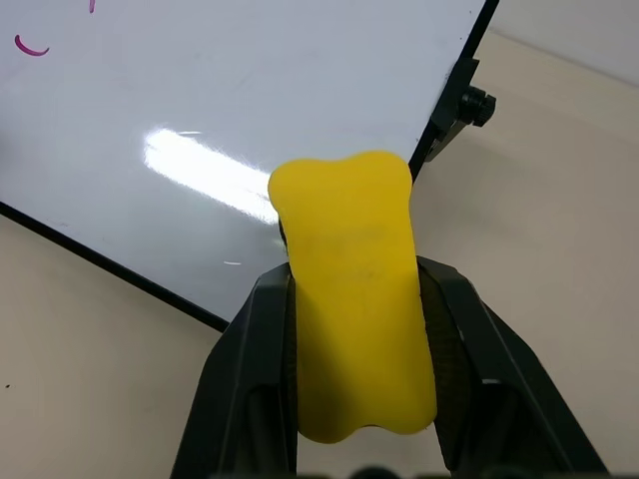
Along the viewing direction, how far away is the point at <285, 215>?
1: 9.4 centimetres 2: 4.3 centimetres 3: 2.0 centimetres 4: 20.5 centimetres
1
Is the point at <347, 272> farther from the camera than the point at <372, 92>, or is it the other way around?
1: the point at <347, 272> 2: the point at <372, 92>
2
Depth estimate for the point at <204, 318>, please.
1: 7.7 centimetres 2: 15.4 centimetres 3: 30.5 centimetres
2
